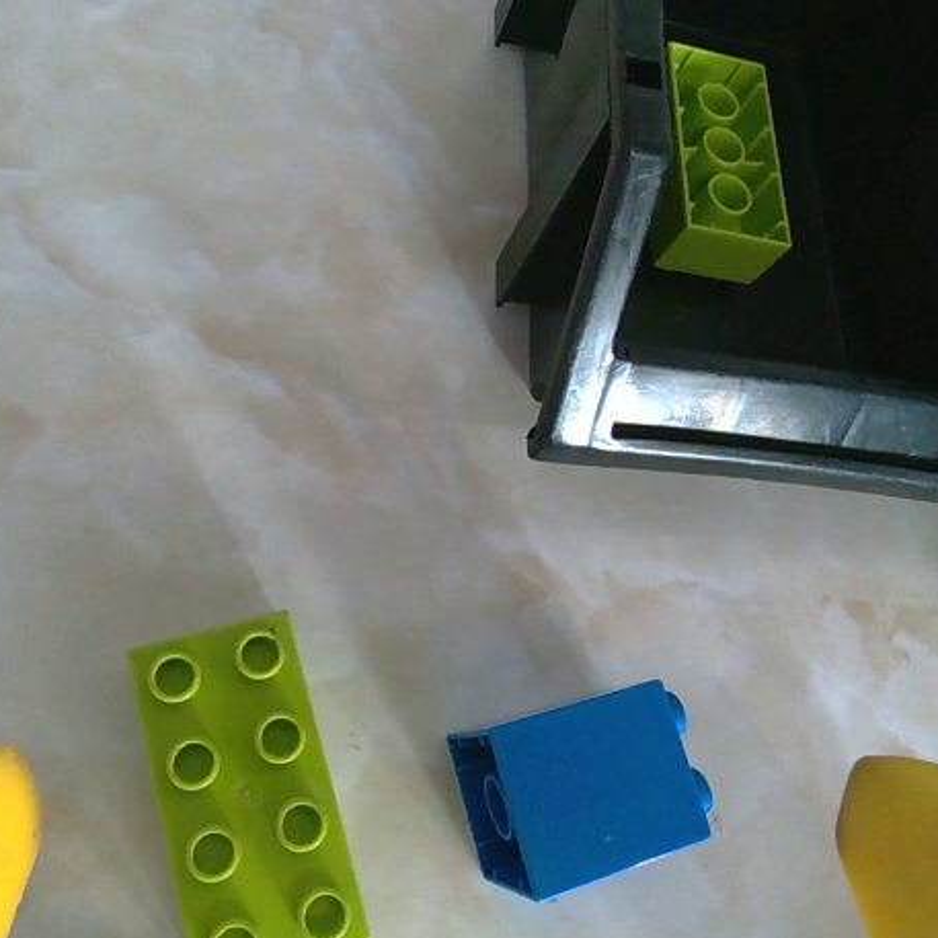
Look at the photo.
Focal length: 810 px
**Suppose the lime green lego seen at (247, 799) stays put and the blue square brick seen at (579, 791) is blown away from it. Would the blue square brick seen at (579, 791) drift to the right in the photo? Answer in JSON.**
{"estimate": "yes"}

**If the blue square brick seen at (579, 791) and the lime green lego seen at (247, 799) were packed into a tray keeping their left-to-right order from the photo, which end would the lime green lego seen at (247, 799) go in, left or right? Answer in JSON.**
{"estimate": "left"}

